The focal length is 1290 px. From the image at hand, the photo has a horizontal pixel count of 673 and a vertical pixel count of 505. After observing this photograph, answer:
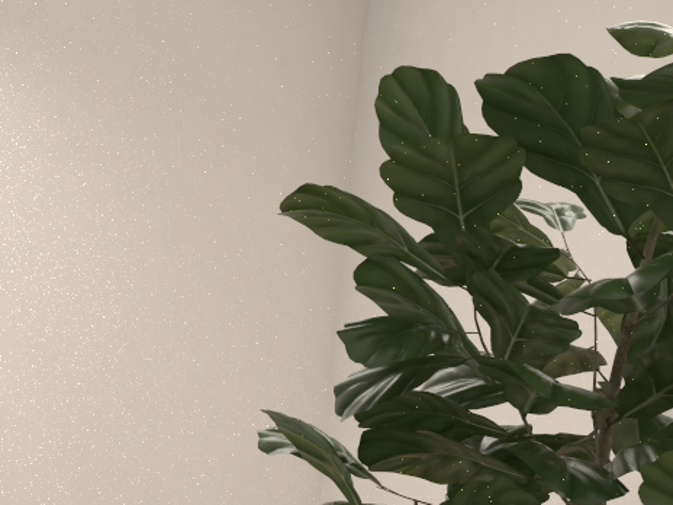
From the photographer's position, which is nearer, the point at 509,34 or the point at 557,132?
the point at 557,132

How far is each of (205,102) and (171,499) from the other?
3.63 feet

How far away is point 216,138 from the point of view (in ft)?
12.0

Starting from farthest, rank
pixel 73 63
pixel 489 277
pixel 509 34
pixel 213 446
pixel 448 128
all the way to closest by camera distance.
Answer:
pixel 509 34 → pixel 213 446 → pixel 73 63 → pixel 448 128 → pixel 489 277

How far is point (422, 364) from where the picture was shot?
80 centimetres

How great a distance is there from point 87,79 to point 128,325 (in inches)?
25.3

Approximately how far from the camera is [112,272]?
10.9ft

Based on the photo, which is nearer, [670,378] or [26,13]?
[670,378]

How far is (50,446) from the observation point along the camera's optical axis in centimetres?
313

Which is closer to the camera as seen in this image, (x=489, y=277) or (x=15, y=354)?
(x=489, y=277)

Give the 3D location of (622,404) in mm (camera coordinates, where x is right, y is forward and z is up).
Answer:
(174, 797, -93)

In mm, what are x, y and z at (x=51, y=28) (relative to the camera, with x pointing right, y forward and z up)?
(-715, 3244, 560)

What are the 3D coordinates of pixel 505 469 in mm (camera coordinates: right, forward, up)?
(109, 833, -140)

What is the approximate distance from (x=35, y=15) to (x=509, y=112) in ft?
8.49

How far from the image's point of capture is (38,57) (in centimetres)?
321

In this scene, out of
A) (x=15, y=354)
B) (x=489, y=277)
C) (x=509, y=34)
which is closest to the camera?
(x=489, y=277)

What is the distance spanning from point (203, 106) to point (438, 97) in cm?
286

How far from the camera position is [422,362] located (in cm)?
81

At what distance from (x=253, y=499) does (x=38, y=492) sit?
75 centimetres

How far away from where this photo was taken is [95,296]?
10.7 ft

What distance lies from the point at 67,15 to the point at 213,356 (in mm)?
994

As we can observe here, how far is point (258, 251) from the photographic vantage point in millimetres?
3741

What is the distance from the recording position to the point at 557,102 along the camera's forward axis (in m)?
0.79
